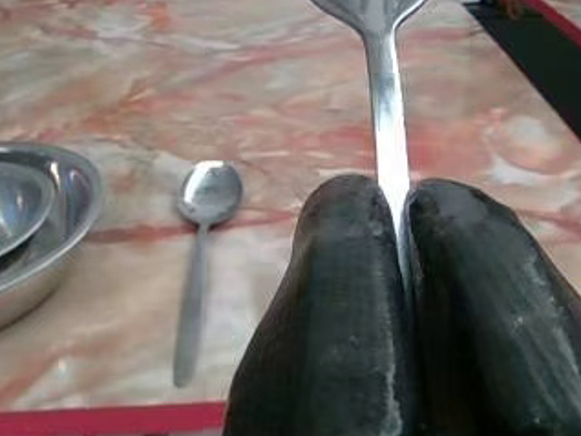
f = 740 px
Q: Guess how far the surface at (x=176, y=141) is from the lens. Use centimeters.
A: about 56.3 centimeters
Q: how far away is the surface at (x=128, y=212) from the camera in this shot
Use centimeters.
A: about 47.2 centimeters
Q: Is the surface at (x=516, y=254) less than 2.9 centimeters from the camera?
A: no
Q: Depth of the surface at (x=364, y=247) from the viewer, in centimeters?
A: about 7.6 centimeters
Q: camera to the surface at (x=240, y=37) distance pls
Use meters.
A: about 0.793 meters
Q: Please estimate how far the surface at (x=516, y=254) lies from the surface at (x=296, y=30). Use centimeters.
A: about 76.9 centimeters
